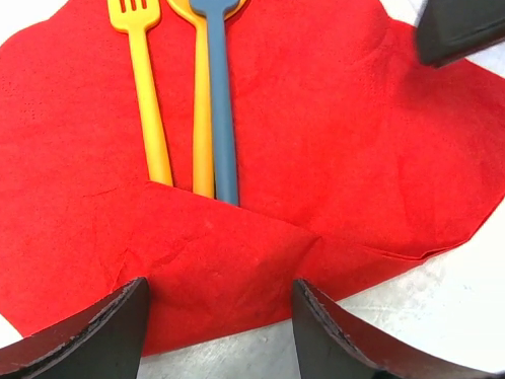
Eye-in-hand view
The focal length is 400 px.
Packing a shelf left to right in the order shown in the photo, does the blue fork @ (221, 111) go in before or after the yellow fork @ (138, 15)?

after

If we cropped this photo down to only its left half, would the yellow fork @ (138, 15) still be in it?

yes

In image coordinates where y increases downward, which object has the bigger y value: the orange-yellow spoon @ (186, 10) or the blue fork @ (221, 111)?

the blue fork

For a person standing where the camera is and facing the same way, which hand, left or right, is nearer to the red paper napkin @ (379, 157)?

right

